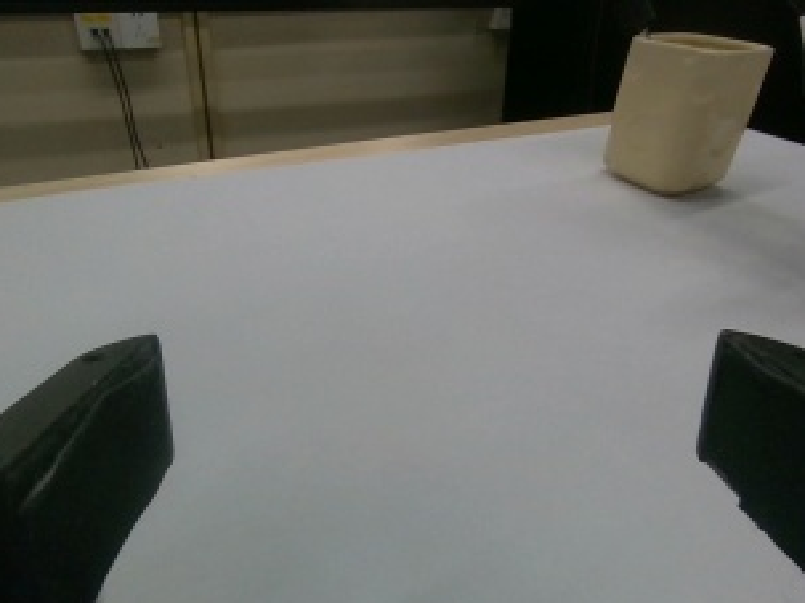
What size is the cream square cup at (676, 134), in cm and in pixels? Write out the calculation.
Physical size ≈ 13.8 cm
Edges: (659, 193), (706, 35)
Apparent size = sqrt((706 - 659)^2 + (193 - 35)^2) = 165 px
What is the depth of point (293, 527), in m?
0.200
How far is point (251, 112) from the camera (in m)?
1.556
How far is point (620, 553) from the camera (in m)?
0.196
